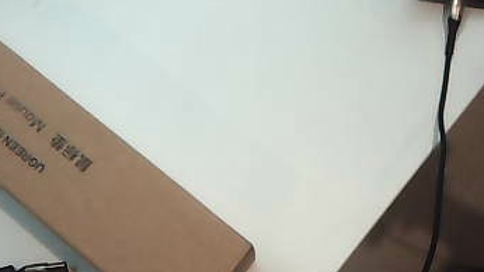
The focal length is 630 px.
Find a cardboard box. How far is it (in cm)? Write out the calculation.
Position in the image: (119, 212)
Endpoints: (3, 186), (75, 102)
Size in the image = sqrt((75 - 3)**2 + (186 - 102)**2) = 111 px
Actual size ~ 6.4 cm
Distance from the camera = focal length * actual size / size in the image = 630 * 6.4 / 111 = 36.3 cm
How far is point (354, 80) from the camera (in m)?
0.462
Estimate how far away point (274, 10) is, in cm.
47.7
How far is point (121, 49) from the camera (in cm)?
46.7
